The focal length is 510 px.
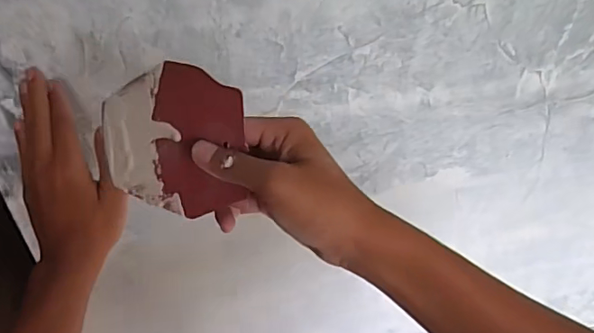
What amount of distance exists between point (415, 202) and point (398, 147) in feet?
0.34

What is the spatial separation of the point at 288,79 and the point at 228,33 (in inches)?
3.19

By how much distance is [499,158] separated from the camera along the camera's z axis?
2.227 feet

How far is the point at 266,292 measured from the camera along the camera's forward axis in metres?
0.77

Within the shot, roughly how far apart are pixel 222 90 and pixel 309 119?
244mm

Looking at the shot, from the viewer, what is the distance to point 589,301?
1.02m

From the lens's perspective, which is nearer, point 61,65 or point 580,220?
point 61,65

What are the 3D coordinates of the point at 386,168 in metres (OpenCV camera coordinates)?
(0.111, 0.003, 0.641)

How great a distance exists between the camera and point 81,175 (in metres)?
0.41

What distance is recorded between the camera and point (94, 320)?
0.66 meters

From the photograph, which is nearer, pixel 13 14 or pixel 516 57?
pixel 13 14

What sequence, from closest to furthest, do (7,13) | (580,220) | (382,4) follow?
(7,13)
(382,4)
(580,220)

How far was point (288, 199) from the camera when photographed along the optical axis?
297 millimetres

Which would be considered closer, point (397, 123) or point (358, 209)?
point (358, 209)

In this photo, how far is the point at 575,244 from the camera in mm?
872

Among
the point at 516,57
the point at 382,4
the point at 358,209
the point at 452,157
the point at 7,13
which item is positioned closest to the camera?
the point at 358,209

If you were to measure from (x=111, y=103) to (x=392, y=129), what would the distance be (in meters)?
0.35

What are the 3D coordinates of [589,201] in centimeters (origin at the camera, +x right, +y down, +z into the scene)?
(44.4, 5.3, 79.4)

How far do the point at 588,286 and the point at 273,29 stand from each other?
0.84 metres

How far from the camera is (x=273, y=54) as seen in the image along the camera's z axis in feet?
1.64

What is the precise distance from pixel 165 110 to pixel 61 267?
0.16 m

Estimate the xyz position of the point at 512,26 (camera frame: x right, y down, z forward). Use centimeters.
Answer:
(22.6, -14.7, 55.0)

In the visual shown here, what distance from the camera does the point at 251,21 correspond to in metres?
0.47
